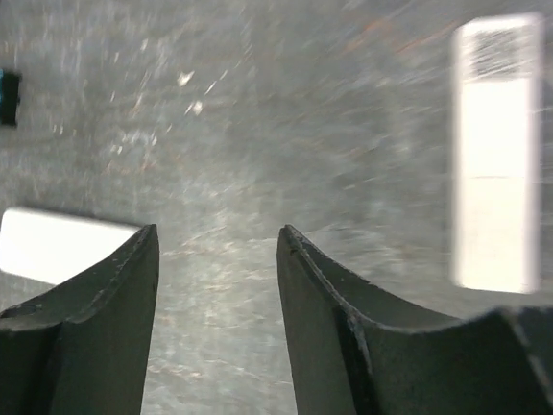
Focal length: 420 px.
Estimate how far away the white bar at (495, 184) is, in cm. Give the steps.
Actual size ≈ 14.8 cm
Edges: (493, 291), (499, 17)
Size in pixels = √((499 - 493)² + (291 - 17)²) = 274 px
Depth = focal length · actual size / size in pixels = 420 · 14.8 / 274 = 22.7 cm
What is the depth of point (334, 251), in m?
0.27
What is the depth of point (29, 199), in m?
0.36
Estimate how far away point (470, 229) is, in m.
0.23
